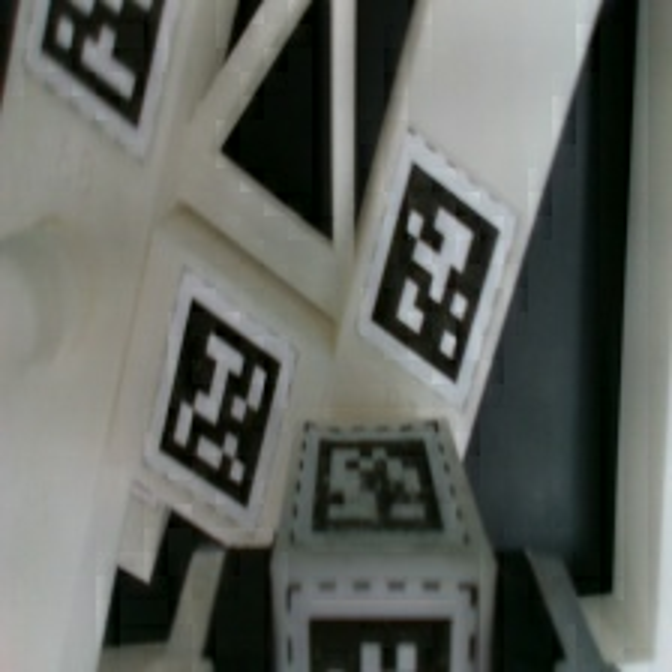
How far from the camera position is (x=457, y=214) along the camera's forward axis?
0.304 ft

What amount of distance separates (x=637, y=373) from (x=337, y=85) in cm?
14.7

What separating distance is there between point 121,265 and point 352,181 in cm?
4.7

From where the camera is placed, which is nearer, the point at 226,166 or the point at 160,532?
the point at 226,166

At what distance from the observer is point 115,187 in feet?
0.299

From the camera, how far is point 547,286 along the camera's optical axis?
19.6 centimetres

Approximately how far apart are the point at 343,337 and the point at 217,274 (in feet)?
0.085

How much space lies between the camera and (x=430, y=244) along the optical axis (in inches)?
3.68

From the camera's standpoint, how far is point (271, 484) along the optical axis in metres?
0.100

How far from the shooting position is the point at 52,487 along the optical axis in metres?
0.099

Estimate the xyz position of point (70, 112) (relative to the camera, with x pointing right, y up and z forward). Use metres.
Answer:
(-0.051, 0.023, 0.089)

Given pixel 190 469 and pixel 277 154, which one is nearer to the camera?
pixel 190 469

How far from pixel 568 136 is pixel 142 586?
8.08 inches

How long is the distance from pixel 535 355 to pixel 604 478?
46 millimetres

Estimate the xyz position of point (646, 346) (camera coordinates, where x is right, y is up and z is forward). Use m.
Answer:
(0.114, -0.003, 0.178)

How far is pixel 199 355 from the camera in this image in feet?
0.315

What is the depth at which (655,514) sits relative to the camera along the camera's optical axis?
0.597 ft

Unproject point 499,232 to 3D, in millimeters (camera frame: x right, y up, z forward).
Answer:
(31, 11, 93)

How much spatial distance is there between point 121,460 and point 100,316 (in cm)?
1.7

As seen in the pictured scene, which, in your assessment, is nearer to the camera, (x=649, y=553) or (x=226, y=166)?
(x=226, y=166)

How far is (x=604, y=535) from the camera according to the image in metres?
0.211
